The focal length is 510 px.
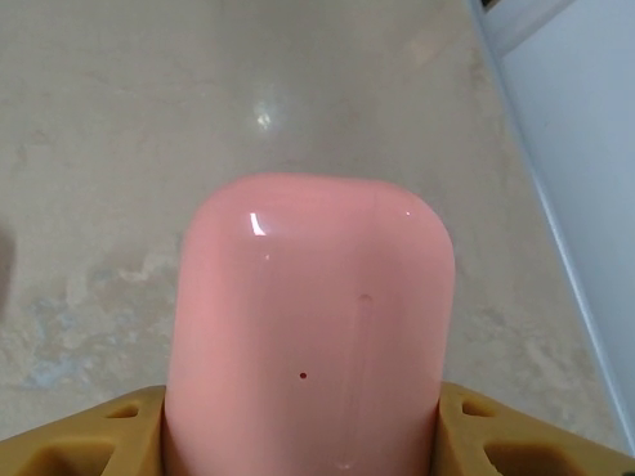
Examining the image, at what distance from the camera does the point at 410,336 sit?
0.077 m

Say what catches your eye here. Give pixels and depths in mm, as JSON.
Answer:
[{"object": "pink case", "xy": [312, 350], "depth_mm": 74}]

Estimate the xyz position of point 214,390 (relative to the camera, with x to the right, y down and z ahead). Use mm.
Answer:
(-15, 23, 75)

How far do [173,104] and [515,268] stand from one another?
0.294m

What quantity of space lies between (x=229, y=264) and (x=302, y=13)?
37.2cm

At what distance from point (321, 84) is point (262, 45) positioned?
5.2 cm

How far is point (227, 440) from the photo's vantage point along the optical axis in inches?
2.96

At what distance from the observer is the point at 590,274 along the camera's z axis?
1.738 feet

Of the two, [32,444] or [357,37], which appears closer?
[32,444]

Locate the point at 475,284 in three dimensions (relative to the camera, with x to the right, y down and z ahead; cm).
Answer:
(12.0, 3.6, 39.0)

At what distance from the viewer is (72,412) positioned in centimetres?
23.2

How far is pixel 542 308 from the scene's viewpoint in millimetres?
420

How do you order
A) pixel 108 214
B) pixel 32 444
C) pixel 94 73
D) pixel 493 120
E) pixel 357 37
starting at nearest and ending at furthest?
pixel 32 444
pixel 108 214
pixel 94 73
pixel 357 37
pixel 493 120

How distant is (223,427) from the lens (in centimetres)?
7.5

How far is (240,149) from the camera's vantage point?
0.327 meters

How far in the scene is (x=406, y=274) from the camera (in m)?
0.077

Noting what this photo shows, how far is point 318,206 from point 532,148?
0.568 m

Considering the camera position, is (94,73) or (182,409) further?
(94,73)
